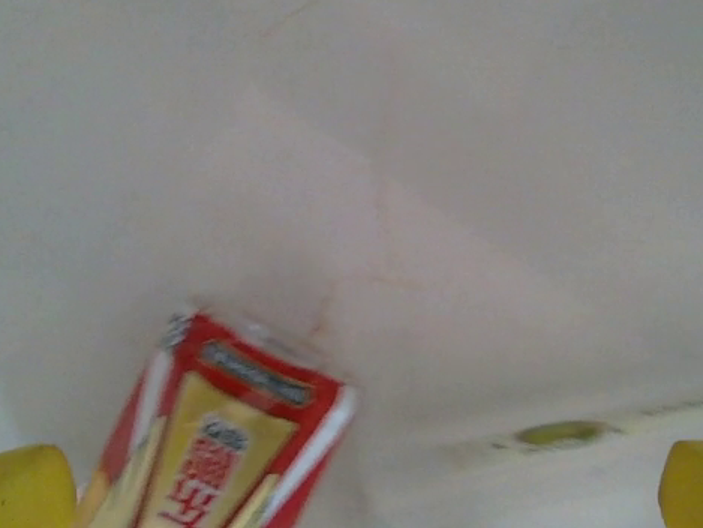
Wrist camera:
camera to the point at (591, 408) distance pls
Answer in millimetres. 224 millimetres.
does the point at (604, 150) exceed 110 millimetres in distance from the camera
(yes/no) Yes.
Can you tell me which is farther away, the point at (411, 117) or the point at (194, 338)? The point at (411, 117).
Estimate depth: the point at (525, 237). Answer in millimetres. 224 millimetres.
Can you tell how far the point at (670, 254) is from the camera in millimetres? 231 millimetres.
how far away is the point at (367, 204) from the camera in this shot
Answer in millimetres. 218 millimetres.
